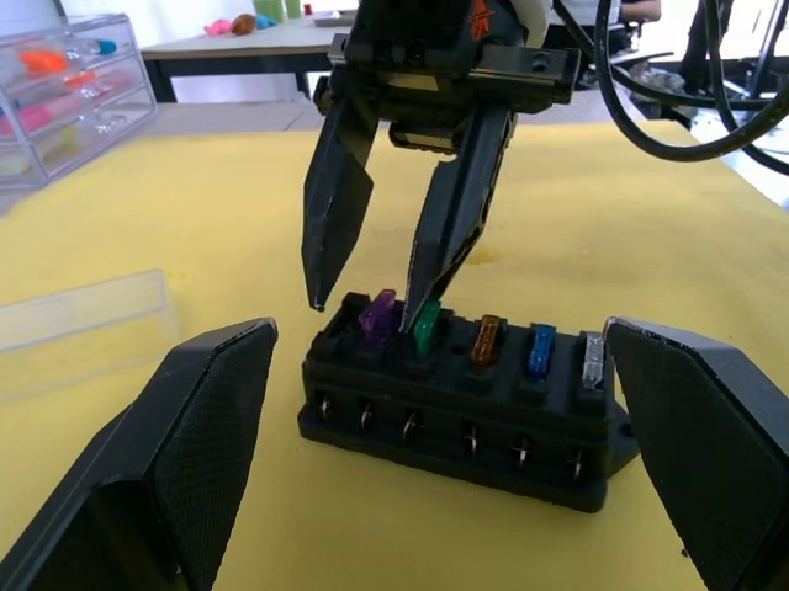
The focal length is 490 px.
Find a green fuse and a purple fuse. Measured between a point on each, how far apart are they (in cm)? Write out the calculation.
Green fuse: at (425, 323), depth ≈ 15.6 cm
Purple fuse: at (376, 320), depth ≈ 15.9 cm
Gap in the image plane ≈ 1.6 cm
Depth gap = 15.9 − 15.6 = 0.3 cm
Distance = √(gap in the image plane² + depth gap²) = √(1.6² + 0.3²) = 1.6 cm
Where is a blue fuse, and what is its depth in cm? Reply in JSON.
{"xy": [544, 333], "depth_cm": 15.2}
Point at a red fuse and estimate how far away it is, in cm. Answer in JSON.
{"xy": [483, 357], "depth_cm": 14.8}
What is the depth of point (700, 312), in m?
0.207
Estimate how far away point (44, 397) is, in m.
0.194
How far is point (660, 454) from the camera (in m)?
0.081
